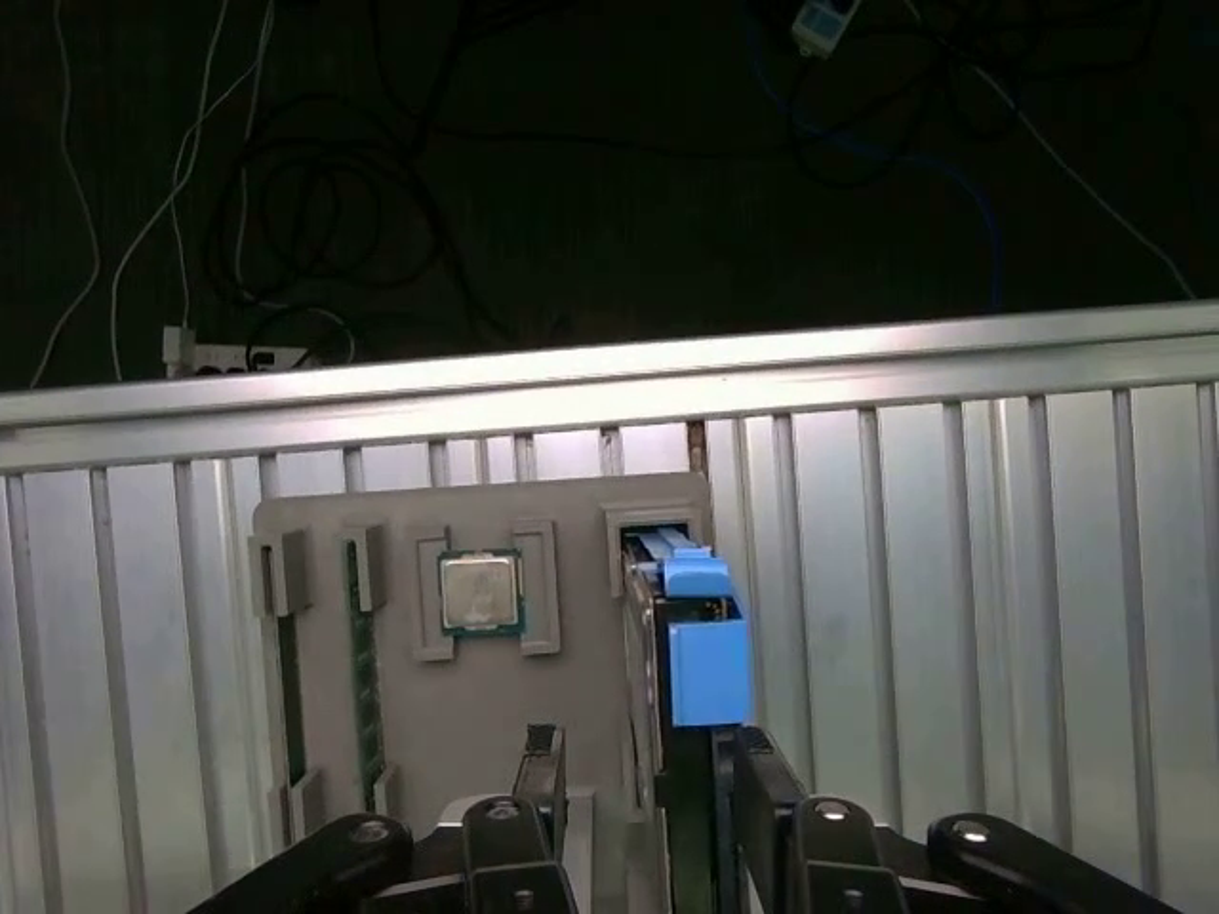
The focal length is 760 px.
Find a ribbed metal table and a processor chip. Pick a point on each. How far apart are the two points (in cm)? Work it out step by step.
Ribbed metal table: at (953, 574), depth ~ 35.0 cm
Processor chip: at (480, 593), depth ~ 33.0 cm
Difference across the image ~ 21.7 cm
Depth difference = 35.0 - 33.0 = 2.0 cm
Distance = sqrt(difference across the image**2 + depth difference**2) = sqrt(21.7**2 + 2.0**2) = 21.8 cm
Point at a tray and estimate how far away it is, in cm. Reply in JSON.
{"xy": [459, 732], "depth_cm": 34.4}
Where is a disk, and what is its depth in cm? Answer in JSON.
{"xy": [703, 657], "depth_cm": 19.0}
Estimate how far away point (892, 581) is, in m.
0.349
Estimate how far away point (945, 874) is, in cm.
10.3
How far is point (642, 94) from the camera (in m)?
1.159
